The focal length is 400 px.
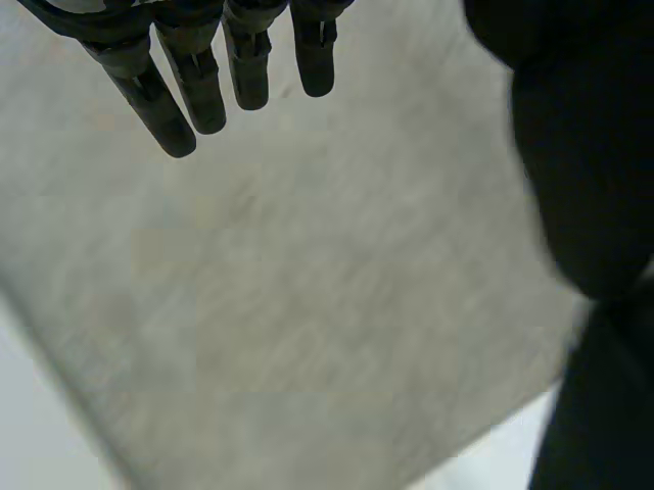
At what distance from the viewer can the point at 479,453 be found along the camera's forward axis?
468 mm

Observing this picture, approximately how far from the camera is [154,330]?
49.9 cm

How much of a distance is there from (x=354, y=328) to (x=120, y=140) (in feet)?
1.24

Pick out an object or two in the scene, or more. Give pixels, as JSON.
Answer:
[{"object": "garment", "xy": [603, 409]}]

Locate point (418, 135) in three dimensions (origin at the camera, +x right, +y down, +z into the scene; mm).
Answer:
(113, -141, 499)

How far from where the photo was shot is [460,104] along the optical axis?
0.50 metres

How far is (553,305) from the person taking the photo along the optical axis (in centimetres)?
49.6

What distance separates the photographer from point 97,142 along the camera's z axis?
1.645 feet

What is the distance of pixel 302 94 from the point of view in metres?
0.50

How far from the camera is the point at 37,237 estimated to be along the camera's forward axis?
502 millimetres

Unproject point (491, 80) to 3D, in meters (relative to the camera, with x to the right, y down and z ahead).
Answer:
(0.204, -0.211, 0.499)

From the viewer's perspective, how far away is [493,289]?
0.50 m

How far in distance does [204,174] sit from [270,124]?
103mm

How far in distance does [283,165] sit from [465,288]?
27.3cm

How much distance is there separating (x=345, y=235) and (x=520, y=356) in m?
0.27
